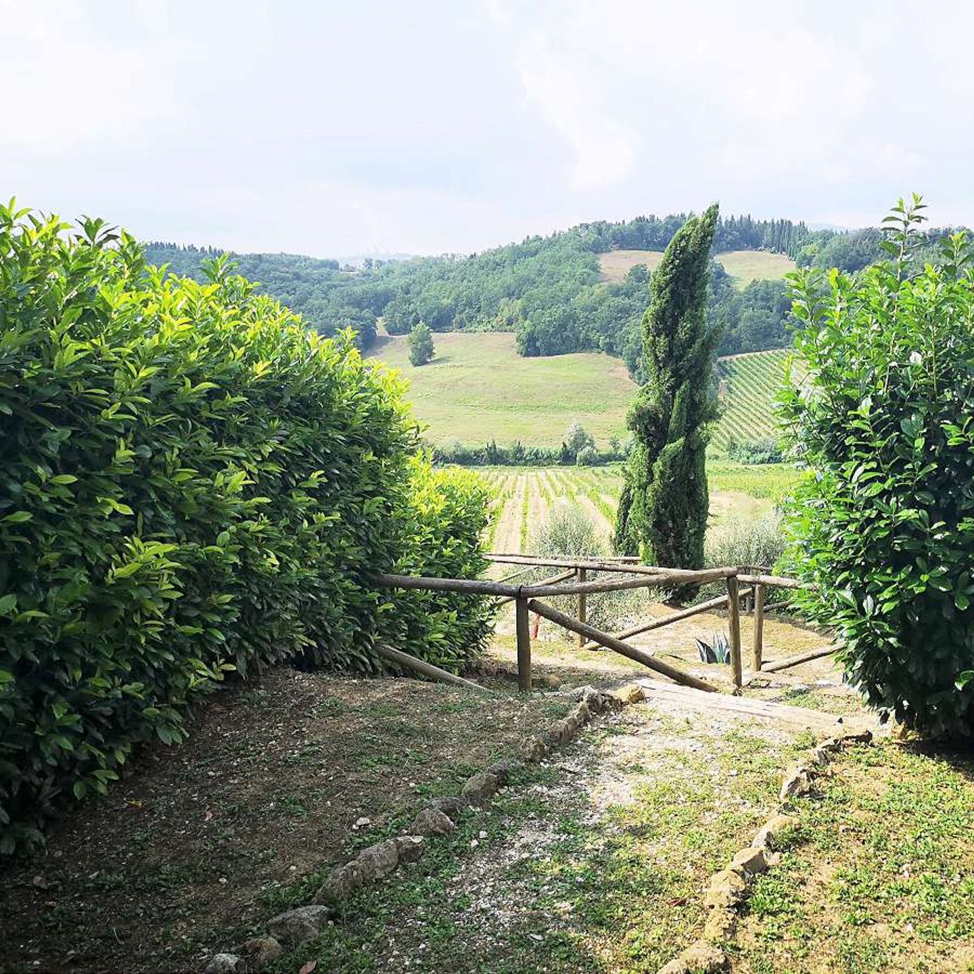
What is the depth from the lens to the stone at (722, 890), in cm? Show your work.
Opposite edges: (705, 888), (747, 888)
Actual size across the view: about 15.5 cm
Size in pixels = 747 - 705 = 42 px
Focal length: about 810 px
Distance = focal length * actual size / size in pixels = 810 * 15.5 / 42 = 298.9 cm
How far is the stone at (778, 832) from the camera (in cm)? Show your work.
Opposite edges: (791, 816), (760, 848)
Actual size across the view: about 19.3 cm
Size in pixels = sqrt((791 - 760)^2 + (848 - 816)^2) = 45 px
Distance = focal length * actual size / size in pixels = 810 * 19.3 / 45 = 347.4 cm
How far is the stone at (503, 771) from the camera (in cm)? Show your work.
Opposite edges: (497, 783), (522, 762)
Actual size across the view: about 16.7 cm
Size in pixels = sqrt((522 - 497)^2 + (783 - 762)^2) = 33 px
Distance = focal length * actual size / size in pixels = 810 * 16.7 / 33 = 409.9 cm
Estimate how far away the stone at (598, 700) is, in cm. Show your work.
Opposite edges: (578, 695), (618, 705)
Actual size across the view: about 26.3 cm
Size in pixels = sqrt((618 - 578)^2 + (705 - 695)^2) = 41 px
Distance = focal length * actual size / size in pixels = 810 * 26.3 / 41 = 519.6 cm
